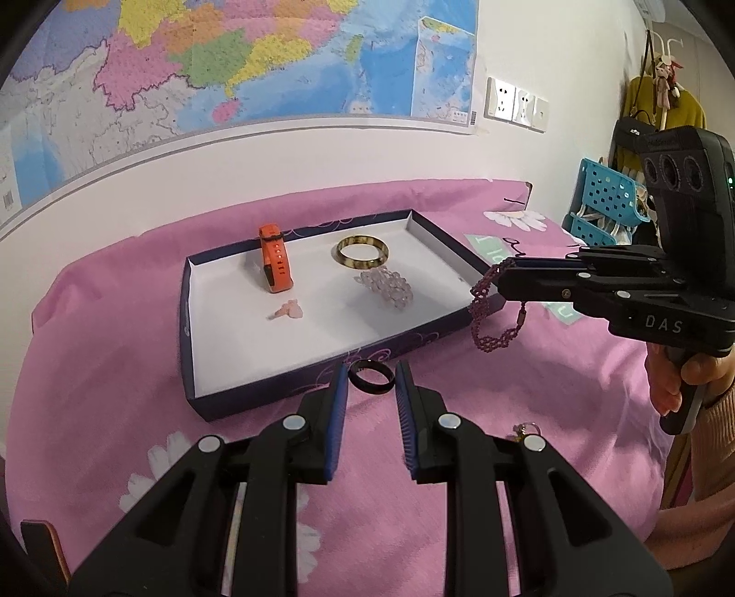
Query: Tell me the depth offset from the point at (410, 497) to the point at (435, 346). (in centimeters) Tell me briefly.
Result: Looks like 9.7 cm.
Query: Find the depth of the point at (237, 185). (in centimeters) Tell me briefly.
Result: Close to 33.1 cm.
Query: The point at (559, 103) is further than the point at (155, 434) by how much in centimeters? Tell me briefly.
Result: 35.1 cm more distance.
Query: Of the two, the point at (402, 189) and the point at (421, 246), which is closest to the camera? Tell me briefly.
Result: The point at (421, 246) is in front.
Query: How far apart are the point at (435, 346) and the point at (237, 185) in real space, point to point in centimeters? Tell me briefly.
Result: roughly 31.9 cm
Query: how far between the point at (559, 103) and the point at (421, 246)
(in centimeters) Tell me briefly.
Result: That's roughly 65.0 cm.
